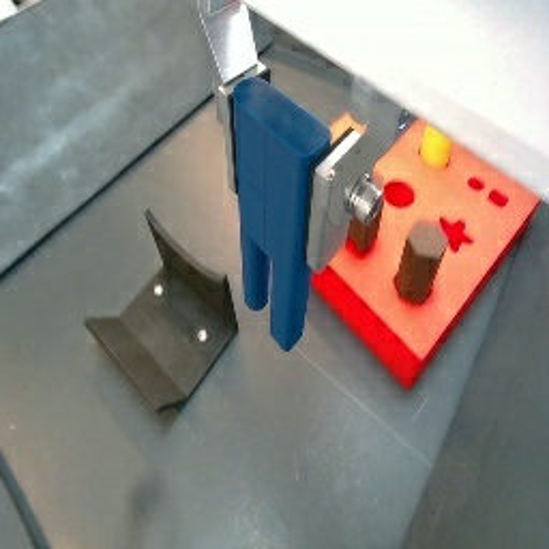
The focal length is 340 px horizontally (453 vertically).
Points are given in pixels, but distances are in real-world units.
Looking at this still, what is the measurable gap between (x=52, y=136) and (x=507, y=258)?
60.2 centimetres

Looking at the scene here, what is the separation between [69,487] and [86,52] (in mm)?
452

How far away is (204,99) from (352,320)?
411mm

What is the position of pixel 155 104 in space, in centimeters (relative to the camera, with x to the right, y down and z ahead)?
(-18.3, -20.9, 54.2)

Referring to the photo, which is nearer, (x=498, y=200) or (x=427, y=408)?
(x=427, y=408)

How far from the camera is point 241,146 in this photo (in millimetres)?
126

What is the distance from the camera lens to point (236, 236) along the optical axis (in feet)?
1.423

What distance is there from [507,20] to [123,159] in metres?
0.533

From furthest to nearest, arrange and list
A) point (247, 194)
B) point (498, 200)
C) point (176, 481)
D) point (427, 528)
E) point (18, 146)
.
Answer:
1. point (18, 146)
2. point (498, 200)
3. point (176, 481)
4. point (427, 528)
5. point (247, 194)

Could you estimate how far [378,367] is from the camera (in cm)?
33.6

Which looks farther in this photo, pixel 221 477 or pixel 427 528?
pixel 221 477

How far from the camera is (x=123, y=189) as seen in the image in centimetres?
49.8

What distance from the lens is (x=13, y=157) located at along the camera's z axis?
0.445 metres

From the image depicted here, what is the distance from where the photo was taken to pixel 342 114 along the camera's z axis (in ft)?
1.766

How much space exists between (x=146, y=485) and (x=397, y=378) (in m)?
0.247

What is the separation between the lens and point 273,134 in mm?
110

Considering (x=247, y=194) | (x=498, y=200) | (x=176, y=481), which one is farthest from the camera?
(x=498, y=200)

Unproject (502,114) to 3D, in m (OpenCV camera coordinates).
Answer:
(0.044, -0.022, 0.061)

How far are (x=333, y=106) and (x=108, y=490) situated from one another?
50.3 centimetres

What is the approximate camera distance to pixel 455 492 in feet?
0.836

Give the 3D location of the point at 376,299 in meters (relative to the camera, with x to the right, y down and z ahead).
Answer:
(0.102, 0.017, 0.314)

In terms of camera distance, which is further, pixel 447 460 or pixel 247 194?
pixel 447 460

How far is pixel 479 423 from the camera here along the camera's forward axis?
0.277 m
